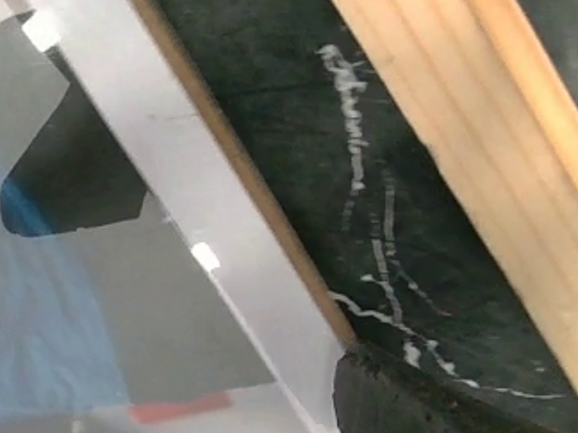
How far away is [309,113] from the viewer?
5.53 inches

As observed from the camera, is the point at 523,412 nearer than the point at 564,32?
No

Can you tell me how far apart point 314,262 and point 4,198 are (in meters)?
0.06

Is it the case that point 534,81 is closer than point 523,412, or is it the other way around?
point 534,81

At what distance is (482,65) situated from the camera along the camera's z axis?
0.425ft

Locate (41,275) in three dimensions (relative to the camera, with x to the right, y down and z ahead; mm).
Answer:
(-52, 12, 158)

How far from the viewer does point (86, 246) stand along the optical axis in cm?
15.4

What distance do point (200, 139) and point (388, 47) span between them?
3.5 cm

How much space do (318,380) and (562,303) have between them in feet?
0.15

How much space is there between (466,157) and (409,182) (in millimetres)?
12

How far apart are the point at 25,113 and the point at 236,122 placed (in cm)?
4.0

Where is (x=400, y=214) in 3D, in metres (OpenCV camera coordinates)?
(0.019, 0.000, 0.148)

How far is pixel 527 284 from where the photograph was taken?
5.76 inches

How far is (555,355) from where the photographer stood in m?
0.15

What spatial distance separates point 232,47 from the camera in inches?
5.38

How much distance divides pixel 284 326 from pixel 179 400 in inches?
1.25

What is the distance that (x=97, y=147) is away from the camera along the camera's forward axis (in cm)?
14.4

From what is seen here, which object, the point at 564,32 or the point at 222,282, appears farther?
the point at 222,282

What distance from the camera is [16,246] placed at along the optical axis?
6.14 inches

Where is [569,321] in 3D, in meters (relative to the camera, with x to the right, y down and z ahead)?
(0.048, 0.019, 0.148)

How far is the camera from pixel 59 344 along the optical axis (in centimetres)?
16.6
